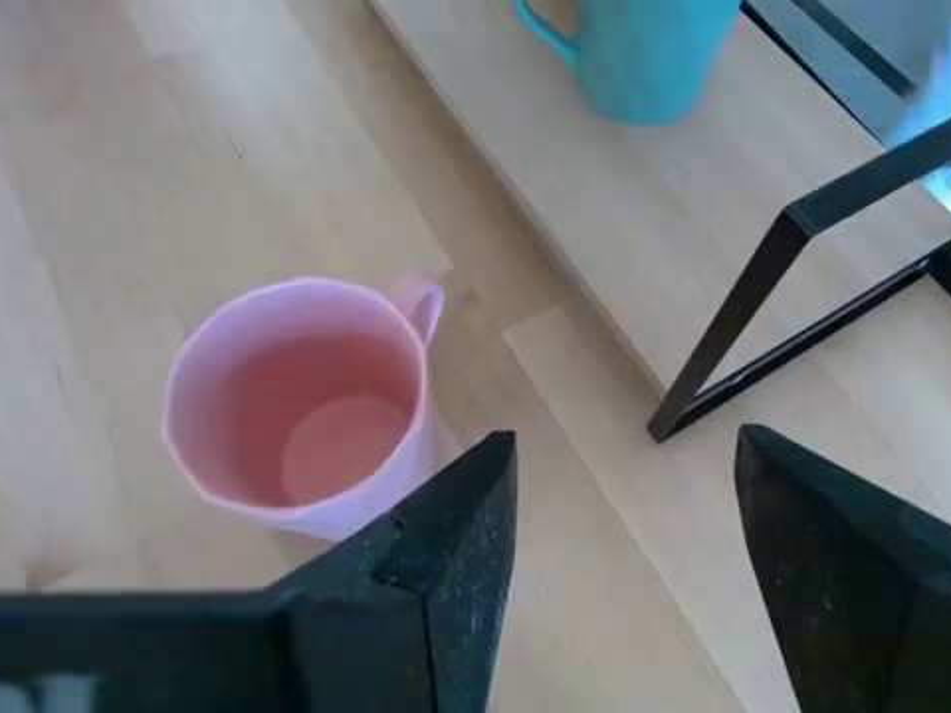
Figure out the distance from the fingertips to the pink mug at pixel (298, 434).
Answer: Close to 0.244m.
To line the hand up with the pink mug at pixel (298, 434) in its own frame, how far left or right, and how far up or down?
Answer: It's 0.140m left and 0.086m down.
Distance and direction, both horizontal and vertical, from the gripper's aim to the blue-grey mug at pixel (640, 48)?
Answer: Jog 0.025m right and 0.087m up.
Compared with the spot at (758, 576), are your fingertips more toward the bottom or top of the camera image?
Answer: The fingertips are nearer the top of the camera image than the spot at (758, 576).
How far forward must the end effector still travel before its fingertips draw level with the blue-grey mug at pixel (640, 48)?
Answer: Looks like 0.255m.
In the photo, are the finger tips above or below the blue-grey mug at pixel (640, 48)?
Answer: The finger tips appear below the blue-grey mug at pixel (640, 48) in the photo.
